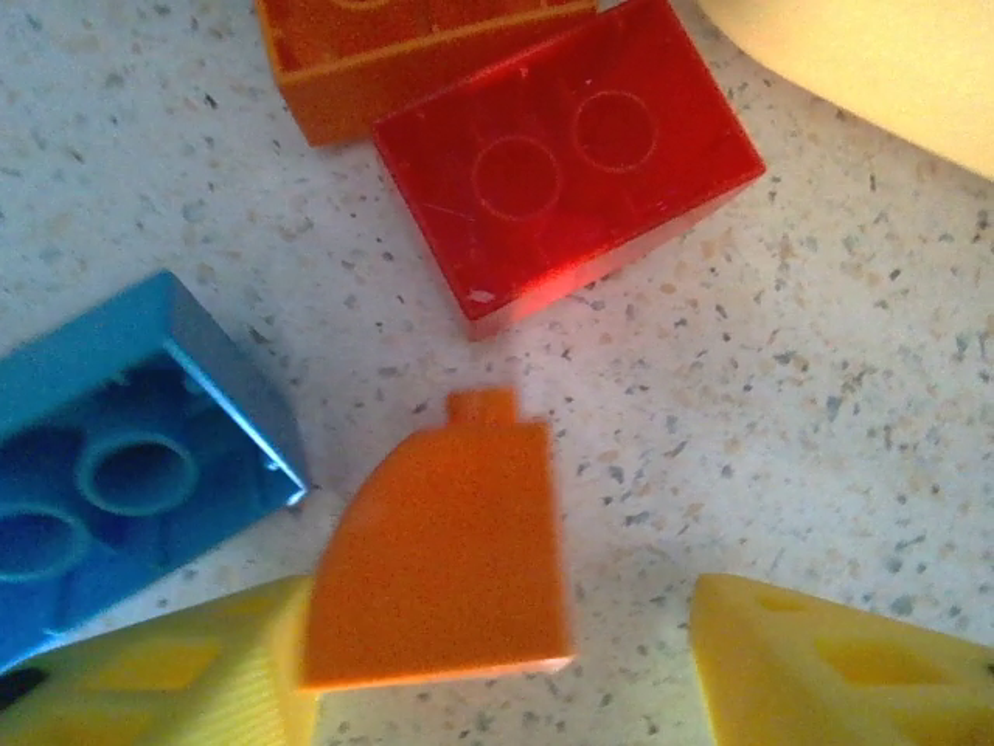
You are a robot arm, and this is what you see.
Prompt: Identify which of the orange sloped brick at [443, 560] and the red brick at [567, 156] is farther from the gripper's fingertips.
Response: red brick

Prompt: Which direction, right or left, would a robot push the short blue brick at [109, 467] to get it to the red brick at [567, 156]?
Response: right

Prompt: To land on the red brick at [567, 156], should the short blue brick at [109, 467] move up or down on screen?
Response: up

